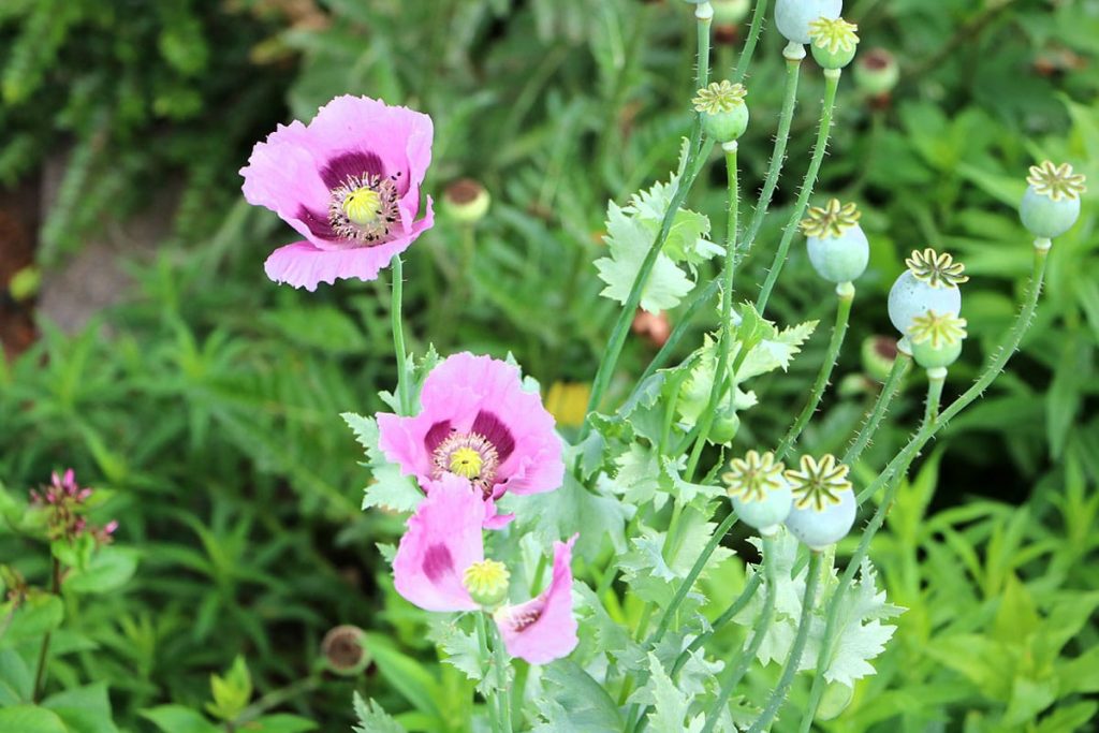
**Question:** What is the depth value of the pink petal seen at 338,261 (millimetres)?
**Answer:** Approximately 973 millimetres.

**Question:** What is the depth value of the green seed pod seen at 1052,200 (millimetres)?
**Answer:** Approximately 929 millimetres.

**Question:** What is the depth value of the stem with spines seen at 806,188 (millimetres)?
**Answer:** Approximately 952 millimetres.

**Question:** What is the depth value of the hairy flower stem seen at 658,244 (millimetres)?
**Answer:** Approximately 1024 millimetres.

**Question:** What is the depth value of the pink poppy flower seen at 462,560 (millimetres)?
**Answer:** Approximately 926 millimetres.

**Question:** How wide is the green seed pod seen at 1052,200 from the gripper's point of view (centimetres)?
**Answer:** Probably around 2.6 centimetres.

